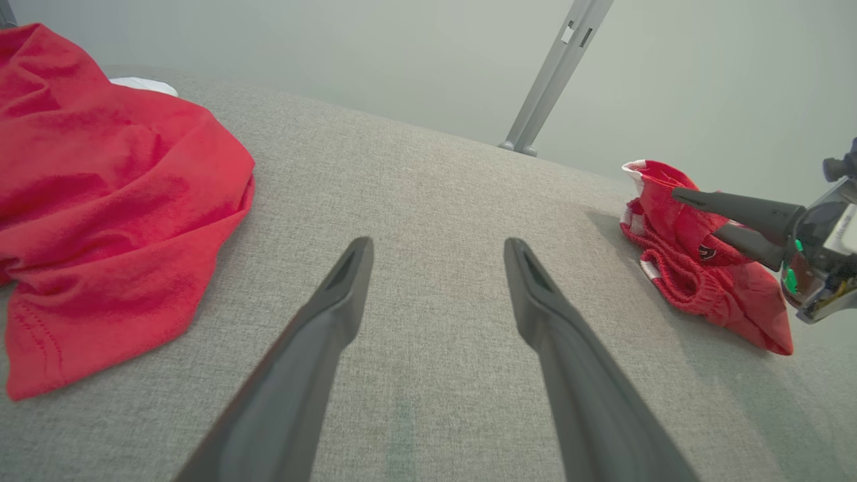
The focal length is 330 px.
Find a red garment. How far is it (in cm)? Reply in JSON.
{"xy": [712, 283], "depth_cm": 25.8}
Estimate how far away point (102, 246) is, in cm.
14.5
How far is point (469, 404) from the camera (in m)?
0.176
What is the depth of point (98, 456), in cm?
12.1
